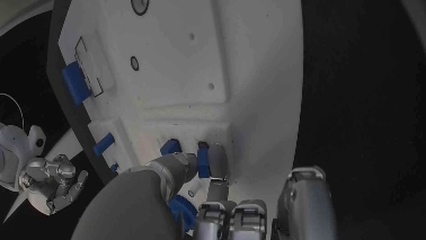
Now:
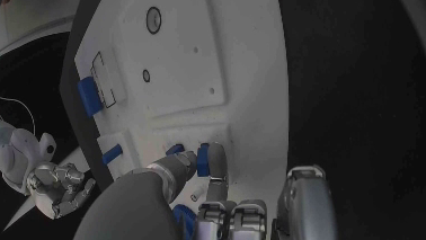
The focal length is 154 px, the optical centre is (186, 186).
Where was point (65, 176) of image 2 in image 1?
[57, 172]
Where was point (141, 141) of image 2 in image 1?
[133, 130]
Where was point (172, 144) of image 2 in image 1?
[167, 139]
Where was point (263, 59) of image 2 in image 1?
[274, 54]
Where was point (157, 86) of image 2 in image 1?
[147, 75]
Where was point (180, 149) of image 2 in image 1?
[177, 145]
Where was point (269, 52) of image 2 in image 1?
[283, 47]
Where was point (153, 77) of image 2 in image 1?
[143, 65]
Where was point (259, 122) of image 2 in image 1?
[265, 125]
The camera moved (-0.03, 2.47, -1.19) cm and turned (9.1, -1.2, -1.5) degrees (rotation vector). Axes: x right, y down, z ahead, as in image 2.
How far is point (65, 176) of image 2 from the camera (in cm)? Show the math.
In image 1: (57, 172)
Lens distortion: too large to triangulate
Estimated depth ≈ 24.9 cm
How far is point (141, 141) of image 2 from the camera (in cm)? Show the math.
In image 1: (133, 130)
Lens distortion: too large to triangulate
Estimated depth ≈ 24.1 cm
